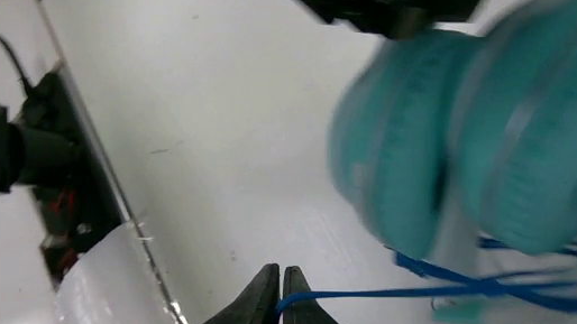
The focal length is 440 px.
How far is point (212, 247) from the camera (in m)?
0.384
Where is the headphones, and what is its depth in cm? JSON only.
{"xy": [527, 113], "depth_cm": 11.0}
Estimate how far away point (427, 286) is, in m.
0.296
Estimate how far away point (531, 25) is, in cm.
11.9
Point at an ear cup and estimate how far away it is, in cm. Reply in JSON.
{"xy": [553, 142], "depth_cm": 10.7}
